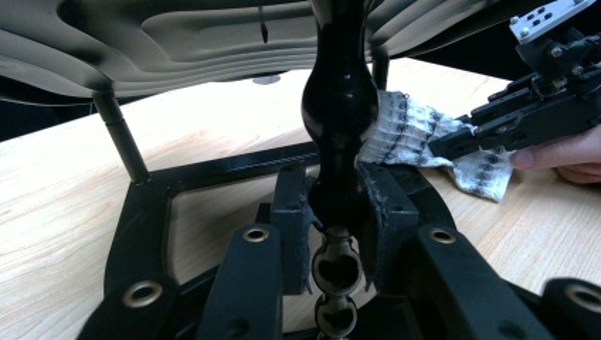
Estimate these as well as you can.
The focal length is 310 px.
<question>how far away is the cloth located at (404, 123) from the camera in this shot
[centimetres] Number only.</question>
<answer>29.2</answer>
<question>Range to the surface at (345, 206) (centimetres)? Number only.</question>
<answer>8.6</answer>
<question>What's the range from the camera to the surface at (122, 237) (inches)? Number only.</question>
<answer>9.4</answer>
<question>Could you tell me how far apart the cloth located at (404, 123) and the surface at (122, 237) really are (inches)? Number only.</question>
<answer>10.4</answer>
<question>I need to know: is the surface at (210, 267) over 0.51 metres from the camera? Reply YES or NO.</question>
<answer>NO</answer>
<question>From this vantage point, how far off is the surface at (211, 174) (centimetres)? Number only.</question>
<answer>30.3</answer>
